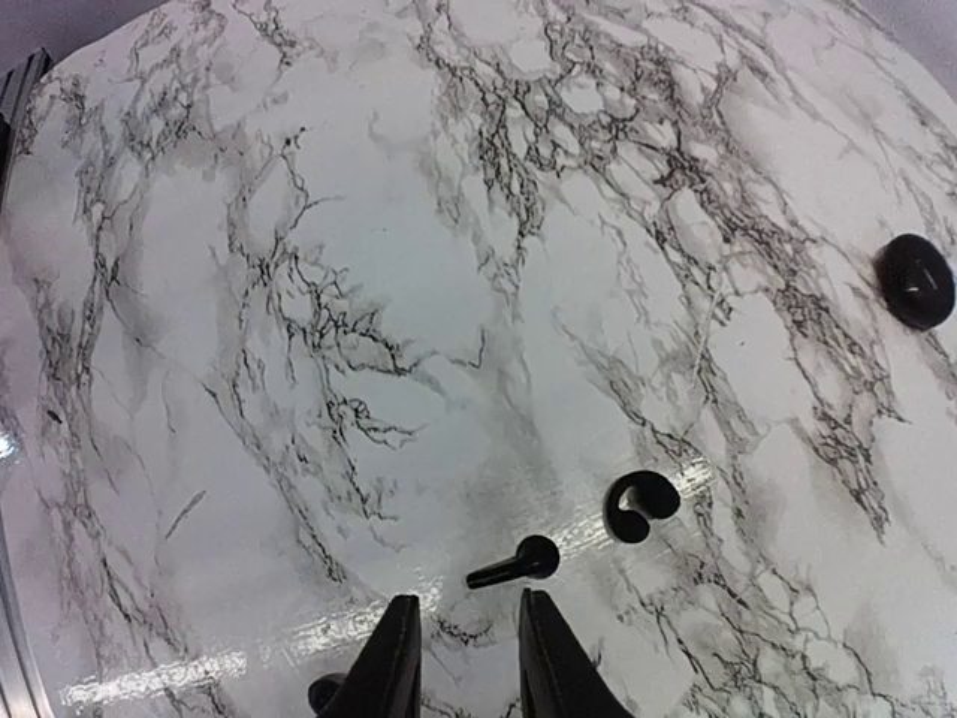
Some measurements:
To point right at the larger black pebble at column 902, row 265, I need to shift 21 centimetres right and 5 centimetres up.
The gripper's remaining advance to be level with the larger black pebble at column 902, row 265 is 12 centimetres.
The horizontal offset in the image from the tool tip to the small black earbud at column 536, row 560 is 2 centimetres right.
Looking through the camera, the small black earbud at column 536, row 560 is about 16 centimetres away.
